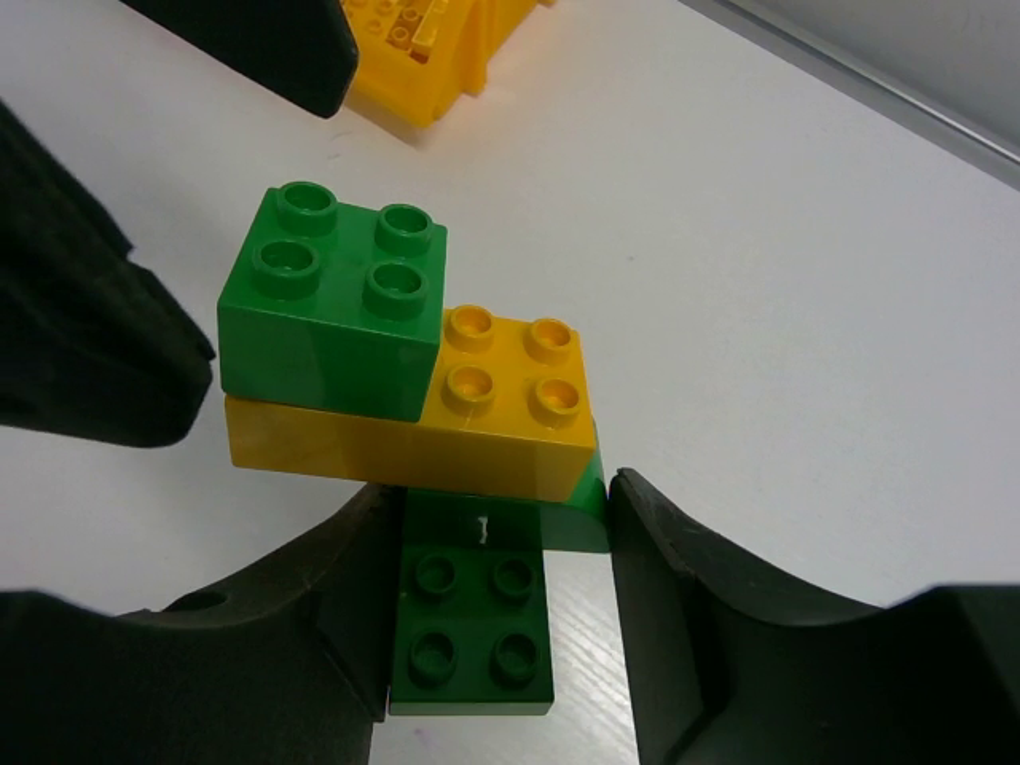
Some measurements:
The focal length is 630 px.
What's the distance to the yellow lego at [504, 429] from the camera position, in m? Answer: 0.113 metres
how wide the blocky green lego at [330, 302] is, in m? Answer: 0.032 metres
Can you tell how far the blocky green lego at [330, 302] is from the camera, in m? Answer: 0.095 metres
